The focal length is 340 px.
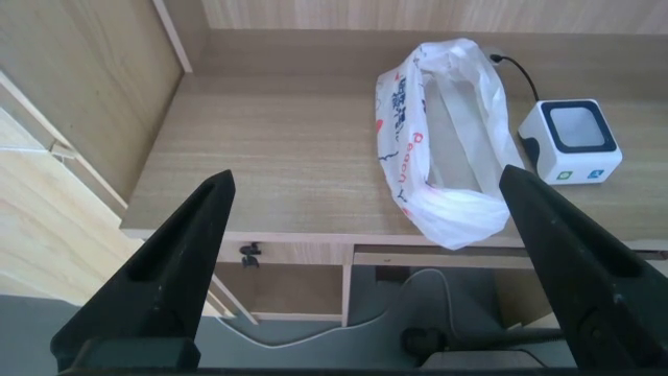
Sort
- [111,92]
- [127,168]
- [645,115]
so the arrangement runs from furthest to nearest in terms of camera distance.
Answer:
[645,115]
[127,168]
[111,92]

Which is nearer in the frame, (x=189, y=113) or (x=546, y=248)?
(x=546, y=248)

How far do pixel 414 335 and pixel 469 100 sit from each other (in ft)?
2.367

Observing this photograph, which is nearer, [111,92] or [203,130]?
[111,92]

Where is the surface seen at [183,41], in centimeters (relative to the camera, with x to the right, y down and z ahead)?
(-24.4, -26.0, 58.5)

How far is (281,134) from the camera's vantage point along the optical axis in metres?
0.540

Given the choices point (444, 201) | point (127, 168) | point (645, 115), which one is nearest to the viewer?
point (444, 201)

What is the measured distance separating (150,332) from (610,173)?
58.1 cm

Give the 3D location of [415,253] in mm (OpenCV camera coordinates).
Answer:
(132, 87, 528)

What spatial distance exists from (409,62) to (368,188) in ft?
0.627

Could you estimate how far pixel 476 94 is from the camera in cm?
54.3

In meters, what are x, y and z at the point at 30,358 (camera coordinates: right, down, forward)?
(-0.878, 0.481, 1.044)

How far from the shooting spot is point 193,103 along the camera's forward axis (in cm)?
57.9

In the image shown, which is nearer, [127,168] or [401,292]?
[127,168]

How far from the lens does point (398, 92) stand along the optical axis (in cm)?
49.1

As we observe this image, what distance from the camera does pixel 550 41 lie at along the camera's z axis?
2.207 feet

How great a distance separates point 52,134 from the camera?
1.275 feet

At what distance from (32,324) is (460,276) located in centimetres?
135.3

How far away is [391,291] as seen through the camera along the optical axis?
3.562 ft

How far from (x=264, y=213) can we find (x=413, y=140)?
0.212m

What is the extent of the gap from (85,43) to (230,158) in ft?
0.708

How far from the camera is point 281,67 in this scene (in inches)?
24.88

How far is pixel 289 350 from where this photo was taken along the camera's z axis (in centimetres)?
100.5
